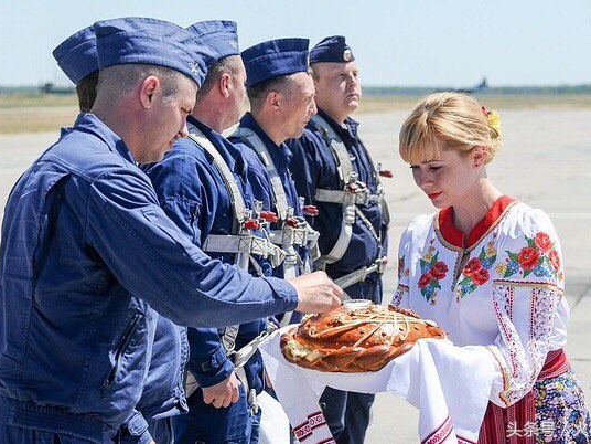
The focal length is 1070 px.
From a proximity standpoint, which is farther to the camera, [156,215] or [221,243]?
[221,243]

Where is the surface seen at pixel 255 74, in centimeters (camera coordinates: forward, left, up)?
(523, 20, 72)

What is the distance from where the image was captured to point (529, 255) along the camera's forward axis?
140 inches

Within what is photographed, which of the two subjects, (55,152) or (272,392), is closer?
(55,152)

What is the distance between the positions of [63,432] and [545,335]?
5.29 feet

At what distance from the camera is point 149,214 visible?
2681 millimetres

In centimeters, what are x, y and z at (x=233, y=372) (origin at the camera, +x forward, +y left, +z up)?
(398, 23, -56)

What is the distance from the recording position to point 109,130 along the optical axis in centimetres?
286

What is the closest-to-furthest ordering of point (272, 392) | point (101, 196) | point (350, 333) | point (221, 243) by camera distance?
point (101, 196), point (350, 333), point (221, 243), point (272, 392)

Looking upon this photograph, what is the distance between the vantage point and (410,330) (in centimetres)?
328

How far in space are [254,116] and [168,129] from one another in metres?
2.25

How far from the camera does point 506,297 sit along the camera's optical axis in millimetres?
3548

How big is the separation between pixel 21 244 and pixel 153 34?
2.35ft

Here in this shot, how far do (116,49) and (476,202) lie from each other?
1.47m

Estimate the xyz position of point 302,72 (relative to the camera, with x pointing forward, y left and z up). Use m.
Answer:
(5.29, -0.04, 0.74)

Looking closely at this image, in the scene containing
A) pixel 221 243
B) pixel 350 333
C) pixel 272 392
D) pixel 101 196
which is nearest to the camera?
pixel 101 196

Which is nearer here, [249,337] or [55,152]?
[55,152]

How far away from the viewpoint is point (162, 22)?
123 inches

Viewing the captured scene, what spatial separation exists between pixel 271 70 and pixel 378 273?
1.56 metres

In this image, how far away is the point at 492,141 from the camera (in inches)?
149

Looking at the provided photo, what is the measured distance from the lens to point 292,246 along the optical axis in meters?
4.68

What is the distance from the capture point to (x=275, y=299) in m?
2.93

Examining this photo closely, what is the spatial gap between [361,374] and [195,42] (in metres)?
1.13
